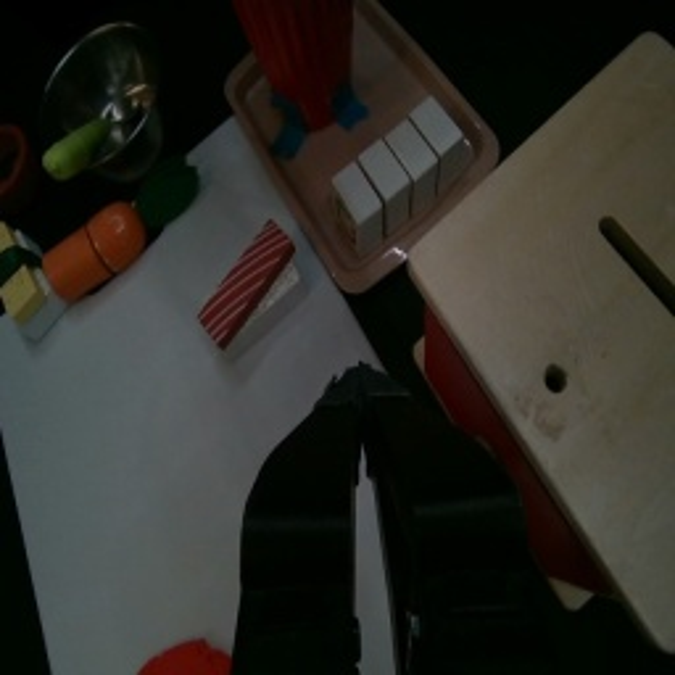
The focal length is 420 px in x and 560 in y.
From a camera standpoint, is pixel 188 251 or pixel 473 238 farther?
pixel 188 251

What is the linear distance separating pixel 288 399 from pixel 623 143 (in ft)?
0.78

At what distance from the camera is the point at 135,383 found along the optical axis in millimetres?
349

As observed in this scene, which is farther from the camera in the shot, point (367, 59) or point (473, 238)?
point (367, 59)

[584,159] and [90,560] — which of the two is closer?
[584,159]

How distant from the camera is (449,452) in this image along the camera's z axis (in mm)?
86

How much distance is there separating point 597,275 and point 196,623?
293mm

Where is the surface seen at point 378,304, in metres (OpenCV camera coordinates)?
(0.034, -0.021, 0.337)

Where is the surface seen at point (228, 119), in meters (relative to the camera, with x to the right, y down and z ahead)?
(-0.113, -0.170, 0.427)

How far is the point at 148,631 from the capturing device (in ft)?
0.96

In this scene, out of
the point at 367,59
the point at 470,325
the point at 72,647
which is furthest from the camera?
the point at 367,59

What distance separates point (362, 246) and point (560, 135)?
17.3cm

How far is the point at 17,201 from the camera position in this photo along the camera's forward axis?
1.396 feet

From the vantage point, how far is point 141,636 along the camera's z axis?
0.961 ft

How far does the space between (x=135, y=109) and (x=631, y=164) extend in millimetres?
436

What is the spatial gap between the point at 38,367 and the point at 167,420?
0.14 m

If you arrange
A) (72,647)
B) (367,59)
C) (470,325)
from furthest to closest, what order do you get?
(367,59)
(72,647)
(470,325)

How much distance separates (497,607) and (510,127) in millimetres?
372

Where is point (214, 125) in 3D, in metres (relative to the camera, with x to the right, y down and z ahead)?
(-0.127, -0.166, 0.428)

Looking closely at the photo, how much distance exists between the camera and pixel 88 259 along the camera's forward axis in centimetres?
36.5

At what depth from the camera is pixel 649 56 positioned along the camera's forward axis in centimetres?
18.5

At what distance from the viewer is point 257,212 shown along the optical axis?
0.38 metres

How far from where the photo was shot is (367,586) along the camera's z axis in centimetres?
27.6
